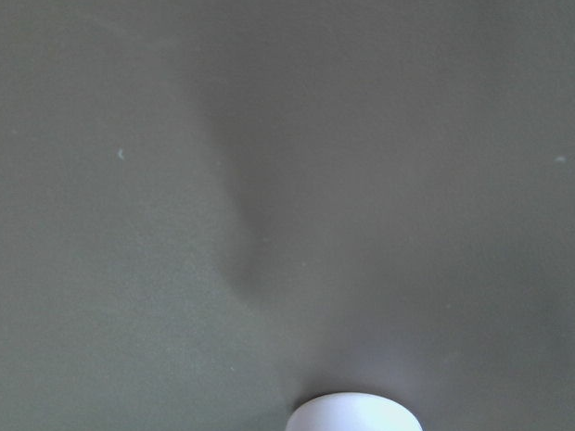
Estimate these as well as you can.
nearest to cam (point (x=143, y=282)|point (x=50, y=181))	point (x=50, y=181)
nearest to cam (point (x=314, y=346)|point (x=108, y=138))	point (x=108, y=138)
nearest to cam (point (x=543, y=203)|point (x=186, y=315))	point (x=543, y=203)
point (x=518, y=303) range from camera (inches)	5.5
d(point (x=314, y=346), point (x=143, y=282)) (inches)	2.6
